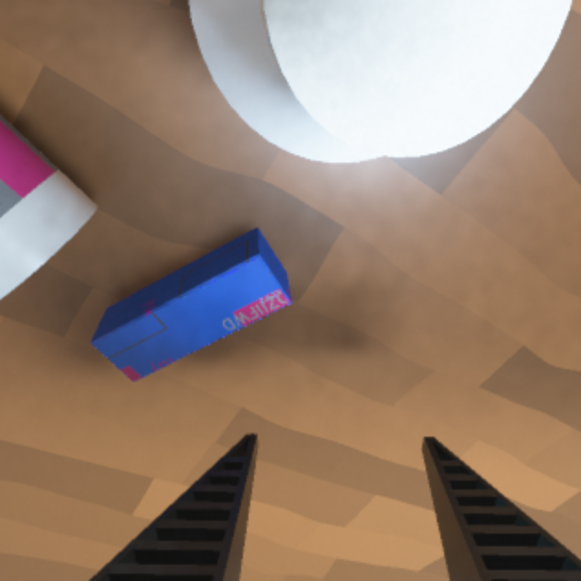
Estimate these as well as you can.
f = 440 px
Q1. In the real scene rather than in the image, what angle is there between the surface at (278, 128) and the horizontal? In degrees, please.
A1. 62

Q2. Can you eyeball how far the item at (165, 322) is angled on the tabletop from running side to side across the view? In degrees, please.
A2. 29

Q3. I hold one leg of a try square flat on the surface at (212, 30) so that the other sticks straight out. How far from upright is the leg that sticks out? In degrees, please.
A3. 62

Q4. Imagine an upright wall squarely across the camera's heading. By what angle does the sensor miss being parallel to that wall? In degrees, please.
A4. 59

